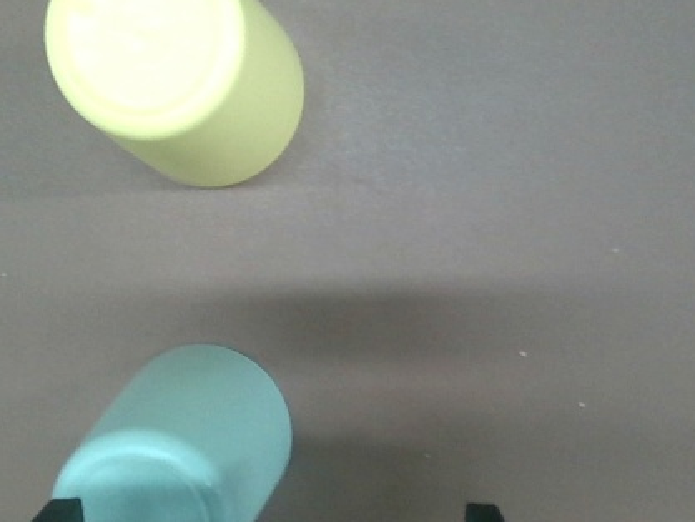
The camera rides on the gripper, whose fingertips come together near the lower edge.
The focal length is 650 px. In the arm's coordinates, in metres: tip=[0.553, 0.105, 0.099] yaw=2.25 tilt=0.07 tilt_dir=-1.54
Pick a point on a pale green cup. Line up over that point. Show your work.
Pale green cup: pixel (178, 489)
Going straight down, the gripper lands at: (309, 411)
Offset right in the image: about -0.031 m
Offset up in the image: about 0.000 m
Image right, in the arm's axes = (cos(yaw), sin(yaw)) = (cos(2.25), sin(2.25)) = (-0.628, 0.778)
Image up, in the arm's axes = (-sin(yaw), cos(yaw)) = (-0.778, -0.628)
Move = offset right * image right + offset up * image up = -0.031 * (-0.628, 0.778) + 0.000 * (-0.778, -0.628) = (0.019, -0.024) m
Target = tip + move = (0.553, 0.105) + (0.019, -0.024) = (0.572, 0.081) m
Distance to move = sqrt(0.019^2 + (-0.024)^2) = 0.031 m
Lined up before the move (within 0.02 m)? 0.031 >= 0.02, so no
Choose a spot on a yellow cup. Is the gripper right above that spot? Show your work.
Yellow cup: pixel (172, 55)
Going straight down, the gripper lands at: (309, 411)
Offset right in the image: about -0.029 m
Offset up in the image: about 0.121 m
Image right, in the arm's axes = (cos(yaw), sin(yaw)) = (cos(2.25), sin(2.25)) = (-0.628, 0.778)
Image up, in the arm's axes = (-sin(yaw), cos(yaw)) = (-0.778, -0.628)
Move = offset right * image right + offset up * image up = -0.029 * (-0.628, 0.778) + 0.121 * (-0.778, -0.628) = (-0.076, -0.099) m
Target = tip + move = (0.553, 0.105) + (-0.076, -0.099) = (0.477, 0.006) m
Distance to move = sqrt((-0.076)^2 + (-0.099)^2) = 0.125 m
Lined up (within 0.02 m)? 0.125 >= 0.02, so no
